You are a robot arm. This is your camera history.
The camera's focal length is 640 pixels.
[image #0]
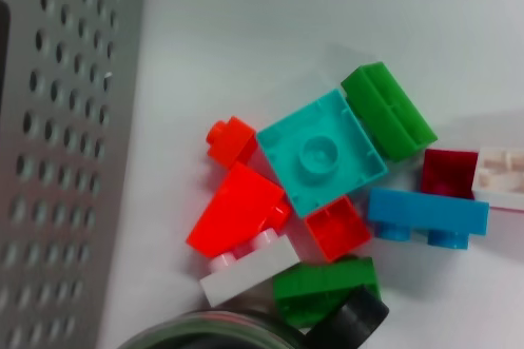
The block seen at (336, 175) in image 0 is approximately 3.1cm in width.
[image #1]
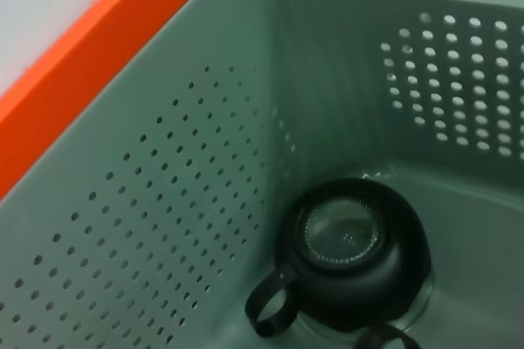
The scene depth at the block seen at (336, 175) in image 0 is 20.5cm.
